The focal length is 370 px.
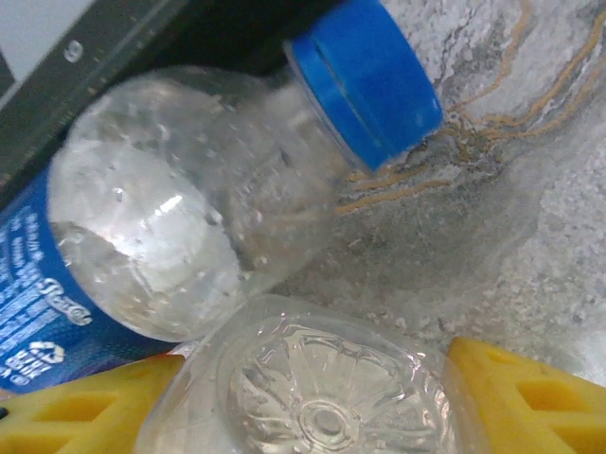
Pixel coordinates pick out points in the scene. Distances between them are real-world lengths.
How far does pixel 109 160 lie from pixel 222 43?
3.5 cm

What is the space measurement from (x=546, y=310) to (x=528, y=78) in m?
0.056

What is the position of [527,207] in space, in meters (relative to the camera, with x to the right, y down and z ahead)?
(0.054, -0.005, 0.088)

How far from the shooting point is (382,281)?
4.10 inches

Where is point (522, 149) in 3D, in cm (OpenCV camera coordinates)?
(5.2, -1.8, 8.7)

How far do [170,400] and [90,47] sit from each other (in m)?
0.075

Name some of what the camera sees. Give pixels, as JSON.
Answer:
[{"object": "blue-capped bottle", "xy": [189, 209]}, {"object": "clear bottle", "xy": [321, 397]}]

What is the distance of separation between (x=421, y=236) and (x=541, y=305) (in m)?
0.033

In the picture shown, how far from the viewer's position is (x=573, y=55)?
8.1 centimetres

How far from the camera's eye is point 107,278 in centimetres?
7.2

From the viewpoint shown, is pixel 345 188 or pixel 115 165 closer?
pixel 115 165

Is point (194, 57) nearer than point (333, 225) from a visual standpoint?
Yes

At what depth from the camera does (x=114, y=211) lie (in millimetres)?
72

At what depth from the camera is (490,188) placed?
0.091 metres

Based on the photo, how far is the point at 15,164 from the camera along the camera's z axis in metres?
0.093

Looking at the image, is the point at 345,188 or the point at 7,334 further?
the point at 345,188

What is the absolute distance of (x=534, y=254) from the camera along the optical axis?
0.089 metres

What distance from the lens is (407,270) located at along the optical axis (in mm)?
101
